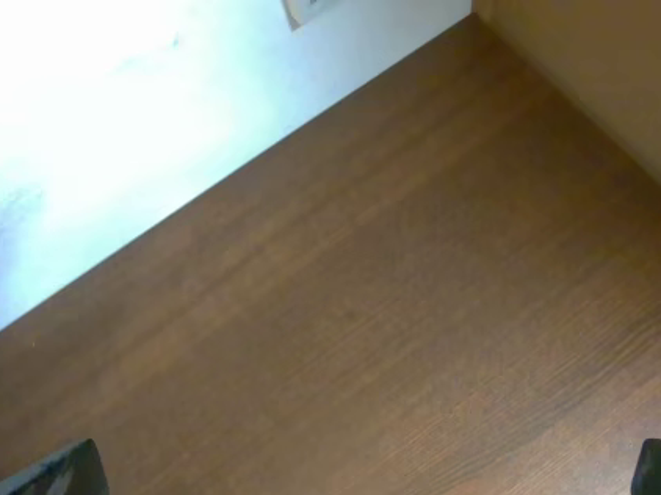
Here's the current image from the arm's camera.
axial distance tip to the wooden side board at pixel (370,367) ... 35 cm
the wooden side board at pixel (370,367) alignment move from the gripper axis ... left by 1 cm / down by 21 cm
